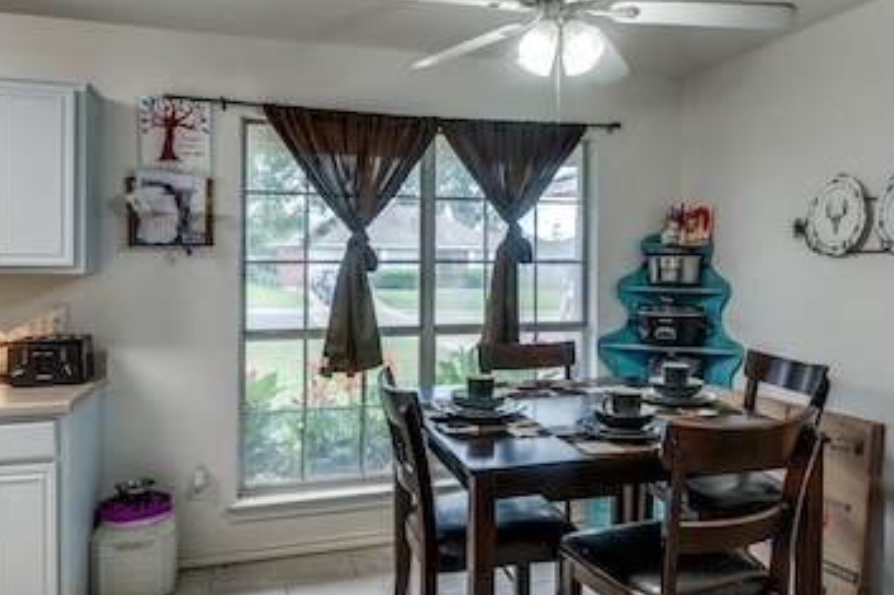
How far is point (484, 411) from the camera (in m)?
2.383
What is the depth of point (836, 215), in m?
3.146
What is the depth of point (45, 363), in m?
3.014
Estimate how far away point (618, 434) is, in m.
2.153
